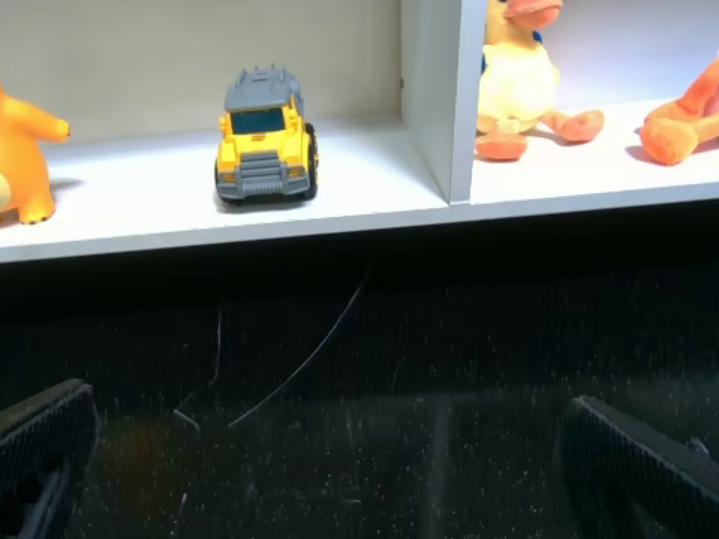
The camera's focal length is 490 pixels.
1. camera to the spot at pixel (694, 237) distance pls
447 millimetres.
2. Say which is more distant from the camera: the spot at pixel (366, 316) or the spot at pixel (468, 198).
The spot at pixel (366, 316).
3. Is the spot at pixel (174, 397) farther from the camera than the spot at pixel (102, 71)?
Nope.
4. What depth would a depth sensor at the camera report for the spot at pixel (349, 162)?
370 millimetres.
